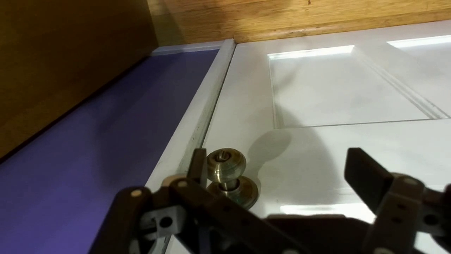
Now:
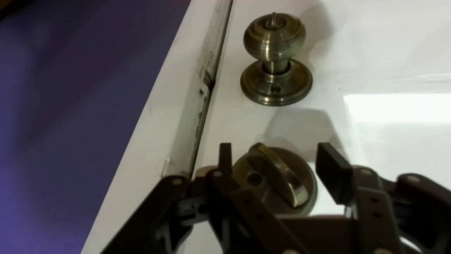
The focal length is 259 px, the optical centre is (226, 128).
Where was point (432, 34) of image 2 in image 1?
hidden
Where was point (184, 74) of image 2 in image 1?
hidden
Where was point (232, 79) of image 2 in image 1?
hidden
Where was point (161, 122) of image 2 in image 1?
hidden
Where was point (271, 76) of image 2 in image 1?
[225, 192]
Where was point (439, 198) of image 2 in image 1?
on the gripper
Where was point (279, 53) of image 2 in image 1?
[228, 177]
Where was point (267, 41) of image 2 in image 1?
[217, 169]
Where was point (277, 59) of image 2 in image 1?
[227, 181]
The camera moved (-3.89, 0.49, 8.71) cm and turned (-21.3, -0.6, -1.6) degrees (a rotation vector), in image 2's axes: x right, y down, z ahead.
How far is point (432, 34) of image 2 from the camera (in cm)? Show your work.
In image 1: hidden, so can't triangulate
Depth ≈ 27.4 cm
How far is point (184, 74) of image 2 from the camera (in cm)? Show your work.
In image 1: hidden, so can't triangulate
Depth ≈ 24.7 cm
